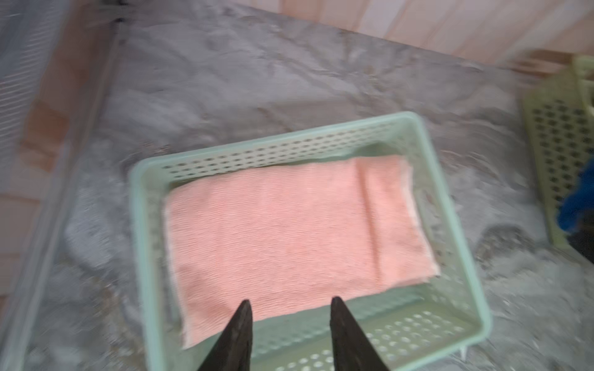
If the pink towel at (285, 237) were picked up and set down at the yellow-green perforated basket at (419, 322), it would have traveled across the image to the right.
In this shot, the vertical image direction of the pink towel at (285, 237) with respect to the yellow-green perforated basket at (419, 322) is up.
